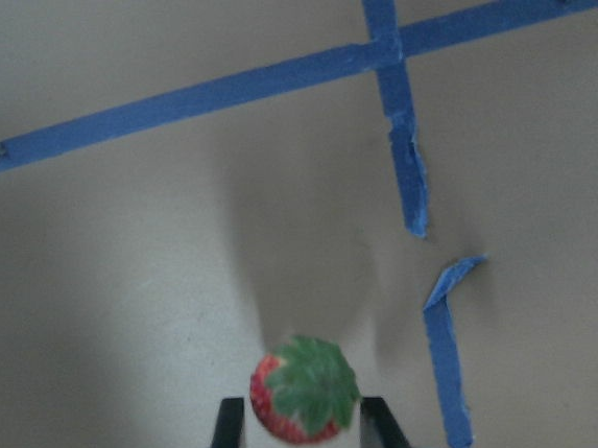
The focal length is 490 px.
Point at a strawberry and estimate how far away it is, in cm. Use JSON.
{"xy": [304, 392], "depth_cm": 14.5}
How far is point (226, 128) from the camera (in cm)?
16.6
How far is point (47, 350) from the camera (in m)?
0.19
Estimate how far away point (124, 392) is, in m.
0.19
